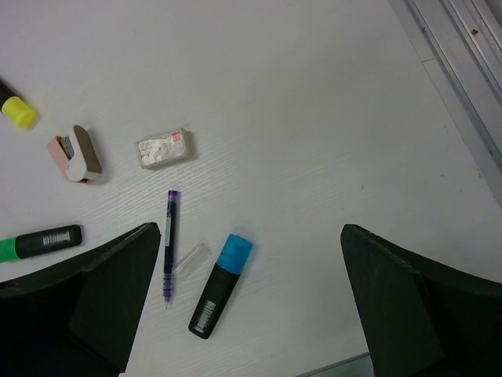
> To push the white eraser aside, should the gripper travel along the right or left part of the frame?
left
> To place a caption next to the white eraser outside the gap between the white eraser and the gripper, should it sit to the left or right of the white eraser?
left
